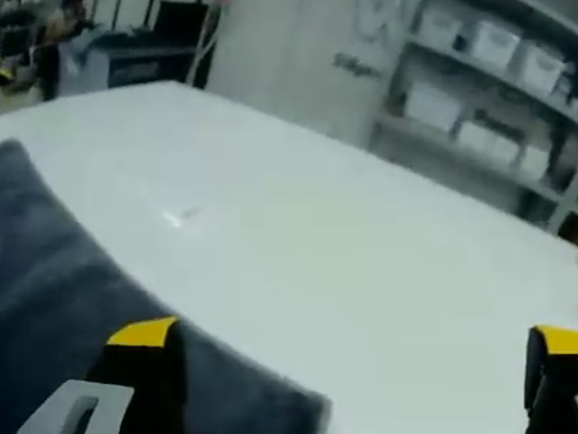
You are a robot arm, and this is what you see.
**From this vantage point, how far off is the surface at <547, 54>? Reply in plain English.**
The distance from the camera to the surface at <547, 54> is 1.10 meters.

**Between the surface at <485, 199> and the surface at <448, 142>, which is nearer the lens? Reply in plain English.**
Comparing the surface at <448, 142> with the surface at <485, 199>, the nearer to the camera is the surface at <448, 142>.

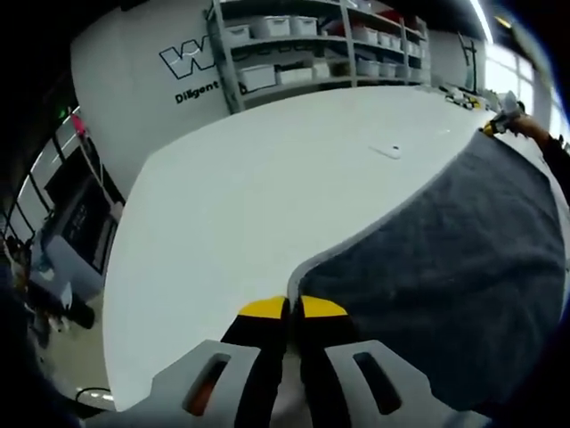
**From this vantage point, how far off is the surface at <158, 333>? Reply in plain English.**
The distance from the camera to the surface at <158, 333> is 0.11 meters.

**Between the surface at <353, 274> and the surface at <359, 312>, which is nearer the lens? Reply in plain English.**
Comparing the surface at <359, 312> with the surface at <353, 274>, the nearer to the camera is the surface at <359, 312>.

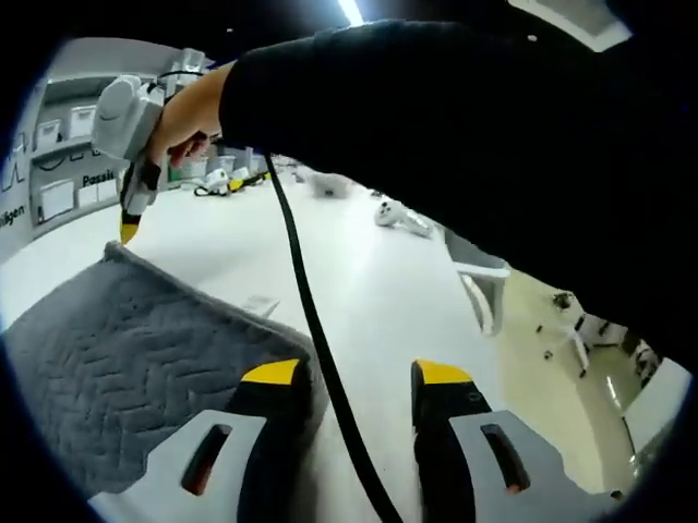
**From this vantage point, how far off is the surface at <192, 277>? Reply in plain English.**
The distance from the camera to the surface at <192, 277> is 0.20 meters.

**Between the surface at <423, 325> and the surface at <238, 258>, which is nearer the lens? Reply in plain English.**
Comparing the surface at <238, 258> with the surface at <423, 325>, the nearer to the camera is the surface at <423, 325>.

